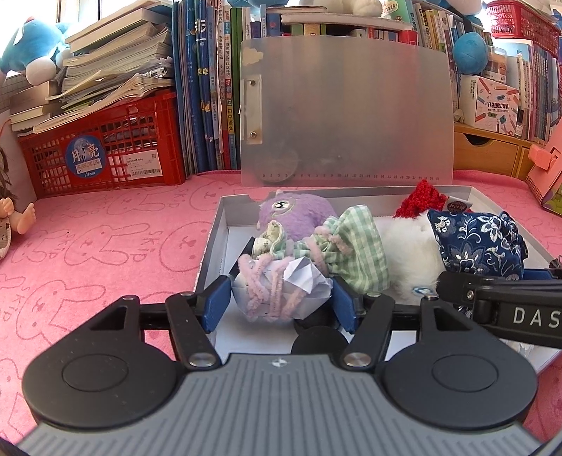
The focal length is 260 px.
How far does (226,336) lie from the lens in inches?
5.95

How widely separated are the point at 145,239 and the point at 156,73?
20.1cm

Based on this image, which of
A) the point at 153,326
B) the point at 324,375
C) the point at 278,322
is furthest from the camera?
the point at 278,322

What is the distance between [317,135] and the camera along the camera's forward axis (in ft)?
1.119

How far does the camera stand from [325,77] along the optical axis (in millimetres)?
320

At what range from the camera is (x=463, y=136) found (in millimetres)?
348

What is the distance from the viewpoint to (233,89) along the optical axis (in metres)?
0.336

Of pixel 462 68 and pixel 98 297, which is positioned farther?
pixel 462 68

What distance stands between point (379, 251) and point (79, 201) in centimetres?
44.7

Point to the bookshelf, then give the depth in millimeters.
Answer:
(211, 88), 326 millimeters

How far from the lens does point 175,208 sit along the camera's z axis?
30.4cm

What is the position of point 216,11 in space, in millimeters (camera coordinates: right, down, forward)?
(-89, -292, 271)

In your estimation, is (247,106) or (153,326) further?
(247,106)

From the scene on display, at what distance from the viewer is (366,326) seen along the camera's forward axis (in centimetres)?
7.7

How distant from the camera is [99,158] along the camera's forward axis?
35.4cm

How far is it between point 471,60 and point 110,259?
0.579 meters

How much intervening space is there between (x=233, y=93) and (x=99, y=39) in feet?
0.776

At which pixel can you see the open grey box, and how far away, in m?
(211, 246), 0.191 m

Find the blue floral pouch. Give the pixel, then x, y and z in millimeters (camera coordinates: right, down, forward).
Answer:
(478, 242), at (123, 13, 130)

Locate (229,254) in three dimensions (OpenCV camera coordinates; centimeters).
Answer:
(-4.4, 2.8, 22.0)
